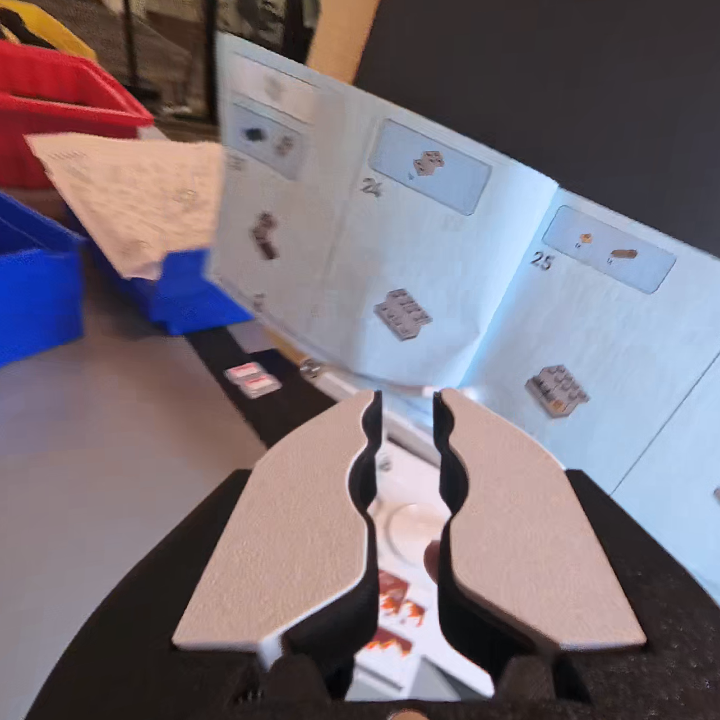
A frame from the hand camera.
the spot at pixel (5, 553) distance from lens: 12.0 inches
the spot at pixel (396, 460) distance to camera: 16.8 inches
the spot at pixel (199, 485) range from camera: 14.6 inches
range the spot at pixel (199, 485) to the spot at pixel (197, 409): 3.6 inches
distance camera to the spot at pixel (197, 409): 17.4 inches
